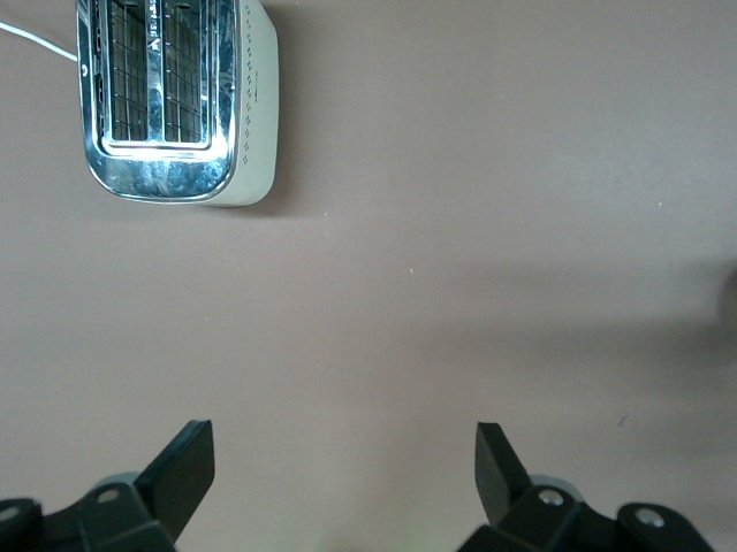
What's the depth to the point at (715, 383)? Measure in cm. about 62.0 centimetres
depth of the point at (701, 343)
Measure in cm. about 61.3 centimetres
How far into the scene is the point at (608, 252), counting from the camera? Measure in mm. about 600 millimetres
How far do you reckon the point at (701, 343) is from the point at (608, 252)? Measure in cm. about 18.7 centimetres
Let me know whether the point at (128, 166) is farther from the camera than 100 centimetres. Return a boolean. false
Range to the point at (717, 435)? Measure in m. about 0.631 metres
